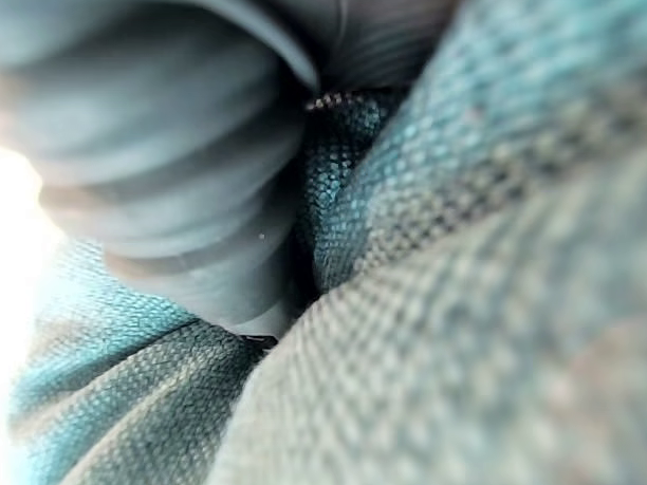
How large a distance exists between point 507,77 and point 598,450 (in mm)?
39

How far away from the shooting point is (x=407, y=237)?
0.172 ft

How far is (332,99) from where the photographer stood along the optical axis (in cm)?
7.2

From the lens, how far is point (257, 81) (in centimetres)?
5.3

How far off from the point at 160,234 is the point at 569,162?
0.216ft

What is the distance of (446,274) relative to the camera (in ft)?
0.133

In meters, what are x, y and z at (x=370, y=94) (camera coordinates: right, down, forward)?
(0.010, -0.031, 0.068)

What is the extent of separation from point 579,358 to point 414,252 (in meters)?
0.025

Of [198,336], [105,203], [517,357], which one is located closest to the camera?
[517,357]

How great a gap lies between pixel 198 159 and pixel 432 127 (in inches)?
1.69

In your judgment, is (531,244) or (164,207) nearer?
(531,244)

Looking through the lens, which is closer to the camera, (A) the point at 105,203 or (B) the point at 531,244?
(B) the point at 531,244

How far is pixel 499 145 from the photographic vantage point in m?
0.041

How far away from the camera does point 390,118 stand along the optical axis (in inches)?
2.53

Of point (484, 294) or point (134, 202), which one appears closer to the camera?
point (484, 294)

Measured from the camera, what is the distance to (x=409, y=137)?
0.169 feet

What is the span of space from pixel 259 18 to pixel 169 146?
2.6cm

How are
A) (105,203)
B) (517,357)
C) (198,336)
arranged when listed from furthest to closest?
(198,336) → (105,203) → (517,357)

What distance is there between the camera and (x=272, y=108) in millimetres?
63

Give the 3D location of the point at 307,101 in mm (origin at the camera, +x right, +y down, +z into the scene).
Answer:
(-3, -29, 68)

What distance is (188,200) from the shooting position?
6.2 centimetres

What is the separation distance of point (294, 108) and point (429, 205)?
3.6cm

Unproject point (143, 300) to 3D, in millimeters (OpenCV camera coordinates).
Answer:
(-41, 13, 72)
